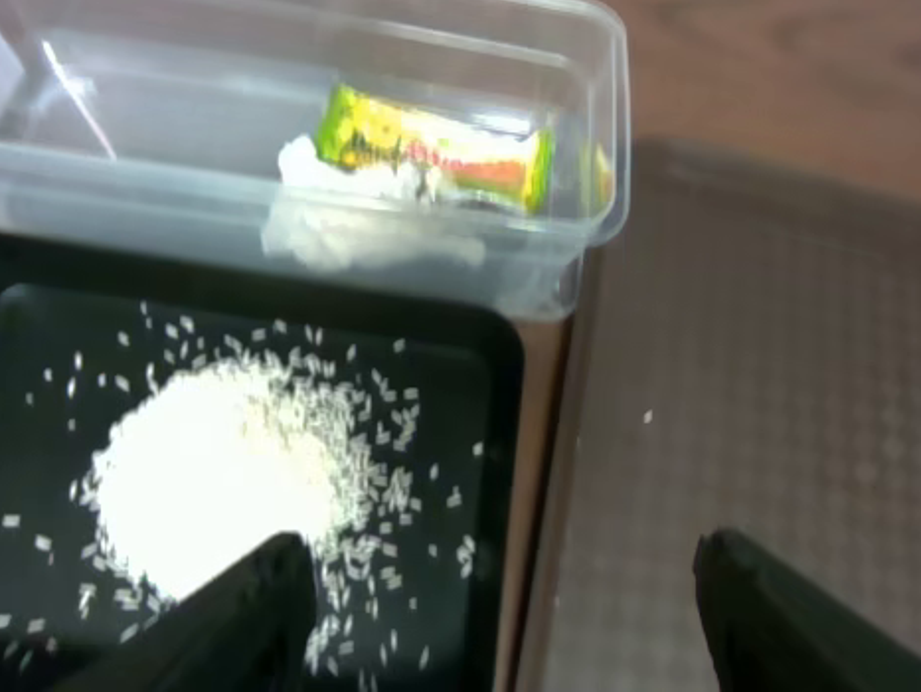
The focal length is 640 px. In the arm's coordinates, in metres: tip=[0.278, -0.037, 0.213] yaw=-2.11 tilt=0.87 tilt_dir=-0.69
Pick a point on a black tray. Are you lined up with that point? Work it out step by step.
Black tray: at (14, 303)
Going straight down, the gripper lands at: (413, 592)
Gap right in the image ≈ -0.204 m
Gap up in the image ≈ 0.129 m
Image right, in the arm's axes = (cos(yaw), sin(yaw)) = (cos(-2.11), sin(-2.11)) = (-0.513, -0.858)
Image up, in the arm's axes = (-sin(yaw), cos(yaw)) = (0.858, -0.513)
Move = gap right · image right + gap up · image up = -0.204 · (-0.513, -0.858) + 0.129 · (0.858, -0.513) = (0.215, 0.109) m
Goal = tip + move = (0.278, -0.037) + (0.215, 0.109) = (0.493, 0.072) m
Distance to move = √(0.215² + 0.109²) = 0.241 m
Lined up (within 0.02 m)? 0.241 ≥ 0.02, so no
